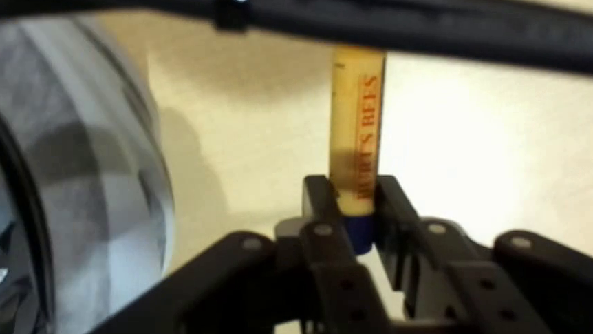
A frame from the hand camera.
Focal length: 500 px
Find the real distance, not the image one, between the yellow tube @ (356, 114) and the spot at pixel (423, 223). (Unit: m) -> 0.038
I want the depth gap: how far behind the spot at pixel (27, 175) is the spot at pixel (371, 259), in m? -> 0.161
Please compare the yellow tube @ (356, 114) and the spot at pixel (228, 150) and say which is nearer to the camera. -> yellow tube @ (356, 114)
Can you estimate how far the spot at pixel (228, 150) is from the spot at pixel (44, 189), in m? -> 0.138
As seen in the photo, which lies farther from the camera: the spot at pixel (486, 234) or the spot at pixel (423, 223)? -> spot at pixel (486, 234)
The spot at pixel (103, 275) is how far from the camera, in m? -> 0.137
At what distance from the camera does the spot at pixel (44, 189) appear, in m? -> 0.124
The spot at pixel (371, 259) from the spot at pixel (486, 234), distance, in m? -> 0.062
